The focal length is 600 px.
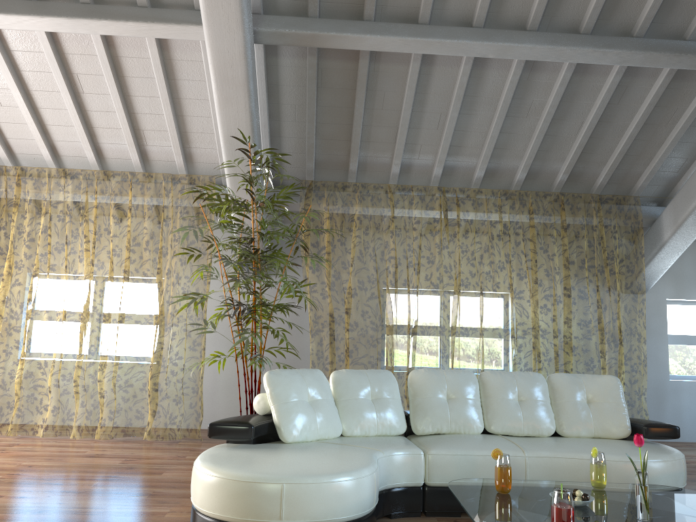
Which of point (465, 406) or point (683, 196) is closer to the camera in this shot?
point (465, 406)

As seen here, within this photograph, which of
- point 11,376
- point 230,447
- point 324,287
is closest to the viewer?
point 230,447

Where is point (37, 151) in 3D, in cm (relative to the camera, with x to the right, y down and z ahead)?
(-305, -108, 592)

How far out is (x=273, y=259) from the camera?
4551 millimetres

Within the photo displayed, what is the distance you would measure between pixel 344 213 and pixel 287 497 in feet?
31.2

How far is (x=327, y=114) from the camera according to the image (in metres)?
5.51

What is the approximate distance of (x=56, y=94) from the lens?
5.34 metres

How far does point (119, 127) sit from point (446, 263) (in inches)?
294

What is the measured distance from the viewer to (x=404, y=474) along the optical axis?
11.0 feet

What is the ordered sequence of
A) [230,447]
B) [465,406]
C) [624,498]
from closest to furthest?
1. [624,498]
2. [230,447]
3. [465,406]

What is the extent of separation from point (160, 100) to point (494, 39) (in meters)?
2.92

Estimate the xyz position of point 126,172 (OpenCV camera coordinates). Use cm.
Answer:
(-498, -199, 1352)

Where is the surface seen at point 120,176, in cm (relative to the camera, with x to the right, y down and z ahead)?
(-510, -190, 1353)

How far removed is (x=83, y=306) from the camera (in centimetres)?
1939

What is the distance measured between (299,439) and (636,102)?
4.23 m

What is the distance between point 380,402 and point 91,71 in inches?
146

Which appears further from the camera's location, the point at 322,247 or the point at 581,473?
the point at 322,247

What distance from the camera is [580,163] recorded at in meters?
6.02

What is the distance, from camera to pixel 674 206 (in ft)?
19.6

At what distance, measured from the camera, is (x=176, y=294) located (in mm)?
11893

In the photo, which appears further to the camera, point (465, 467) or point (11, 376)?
point (11, 376)

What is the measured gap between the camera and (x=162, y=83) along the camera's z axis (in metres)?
5.15

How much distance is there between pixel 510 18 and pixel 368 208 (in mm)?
7504
